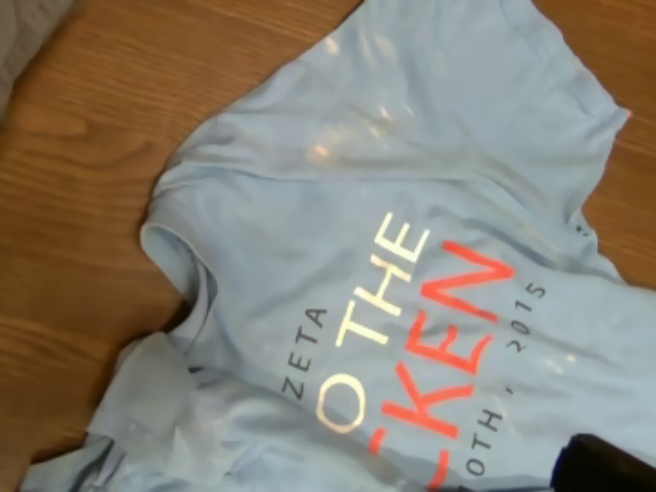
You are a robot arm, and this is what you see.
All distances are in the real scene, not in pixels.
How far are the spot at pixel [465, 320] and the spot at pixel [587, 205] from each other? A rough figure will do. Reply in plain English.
The straight-line distance between the spot at pixel [465, 320] and the spot at pixel [587, 205] is 12cm.

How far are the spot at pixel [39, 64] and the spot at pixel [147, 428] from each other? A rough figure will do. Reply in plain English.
The straight-line distance between the spot at pixel [39, 64] and the spot at pixel [147, 428] is 22cm.

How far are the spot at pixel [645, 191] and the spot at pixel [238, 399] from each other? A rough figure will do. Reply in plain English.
The straight-line distance between the spot at pixel [645, 191] and the spot at pixel [238, 399] is 32cm.

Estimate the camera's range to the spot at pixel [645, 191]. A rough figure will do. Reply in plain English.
The spot at pixel [645, 191] has a depth from the camera of 44cm.

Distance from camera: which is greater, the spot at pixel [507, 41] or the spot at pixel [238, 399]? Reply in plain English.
From the camera's viewpoint, the farther of the spot at pixel [507, 41] and the spot at pixel [238, 399] is the spot at pixel [507, 41].

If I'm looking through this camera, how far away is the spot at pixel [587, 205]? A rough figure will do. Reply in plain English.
From the viewpoint of this photo, the spot at pixel [587, 205] is 43cm away.

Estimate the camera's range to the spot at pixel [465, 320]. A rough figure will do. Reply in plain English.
The photo places the spot at pixel [465, 320] at a depth of 40cm.

